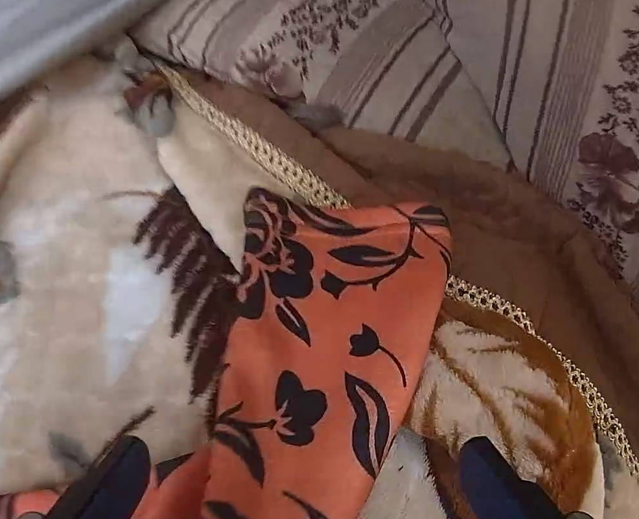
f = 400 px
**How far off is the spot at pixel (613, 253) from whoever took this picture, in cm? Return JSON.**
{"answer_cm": 19.8}

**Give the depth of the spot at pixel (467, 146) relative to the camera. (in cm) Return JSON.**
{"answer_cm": 23.6}

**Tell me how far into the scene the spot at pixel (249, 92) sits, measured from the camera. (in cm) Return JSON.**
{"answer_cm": 26.9}

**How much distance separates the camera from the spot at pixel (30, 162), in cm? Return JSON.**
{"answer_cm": 21.8}

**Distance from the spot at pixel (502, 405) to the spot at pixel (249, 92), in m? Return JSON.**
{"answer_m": 0.252}

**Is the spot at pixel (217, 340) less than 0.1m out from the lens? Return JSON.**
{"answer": false}

